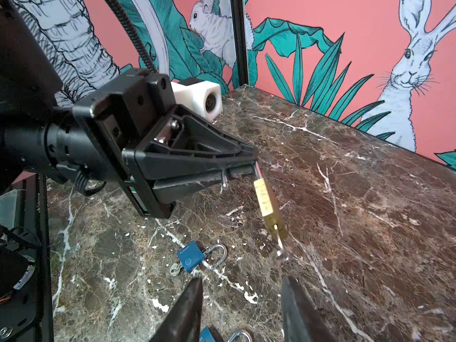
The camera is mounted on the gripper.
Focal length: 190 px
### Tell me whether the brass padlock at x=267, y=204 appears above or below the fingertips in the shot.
In the shot, the brass padlock at x=267, y=204 is above the fingertips.

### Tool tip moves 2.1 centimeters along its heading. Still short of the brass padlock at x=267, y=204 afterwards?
Yep.

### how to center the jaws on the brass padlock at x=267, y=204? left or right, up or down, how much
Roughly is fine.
In its own frame, the gripper should go toward the brass padlock at x=267, y=204 by 2 centimeters to the right and 2 centimeters up.

